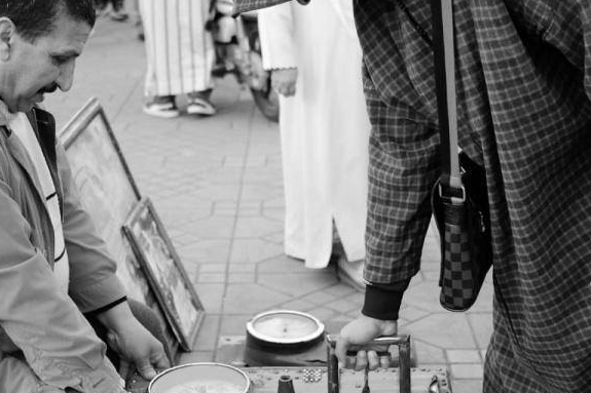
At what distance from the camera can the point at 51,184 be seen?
262cm

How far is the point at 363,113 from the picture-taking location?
4.42 meters

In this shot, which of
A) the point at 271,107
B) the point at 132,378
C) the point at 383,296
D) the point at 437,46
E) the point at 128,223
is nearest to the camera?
the point at 437,46

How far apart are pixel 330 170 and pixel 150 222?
843 millimetres

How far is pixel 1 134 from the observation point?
230cm

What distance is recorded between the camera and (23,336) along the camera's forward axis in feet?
7.18

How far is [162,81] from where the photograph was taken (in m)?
7.47

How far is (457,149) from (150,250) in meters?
2.06

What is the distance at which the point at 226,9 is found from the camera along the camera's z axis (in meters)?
7.60

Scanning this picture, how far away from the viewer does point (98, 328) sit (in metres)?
2.84

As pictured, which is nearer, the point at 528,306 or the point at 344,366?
the point at 528,306

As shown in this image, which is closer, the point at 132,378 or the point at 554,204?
the point at 554,204

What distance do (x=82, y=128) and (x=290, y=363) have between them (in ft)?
4.30

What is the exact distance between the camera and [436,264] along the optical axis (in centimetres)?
490

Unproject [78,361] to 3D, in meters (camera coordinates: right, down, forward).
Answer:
(-0.46, 0.35, 2.23)

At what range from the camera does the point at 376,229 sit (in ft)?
7.49

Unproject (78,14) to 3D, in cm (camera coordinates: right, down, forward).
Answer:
(-47, -40, 227)

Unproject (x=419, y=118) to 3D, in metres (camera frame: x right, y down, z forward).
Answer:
(0.26, -0.16, 2.21)

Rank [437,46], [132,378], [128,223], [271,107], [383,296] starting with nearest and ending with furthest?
[437,46]
[383,296]
[132,378]
[128,223]
[271,107]

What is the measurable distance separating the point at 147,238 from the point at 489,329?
138 centimetres

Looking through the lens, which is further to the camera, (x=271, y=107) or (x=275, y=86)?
(x=271, y=107)

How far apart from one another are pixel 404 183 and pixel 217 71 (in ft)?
19.3

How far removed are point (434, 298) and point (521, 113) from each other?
262cm
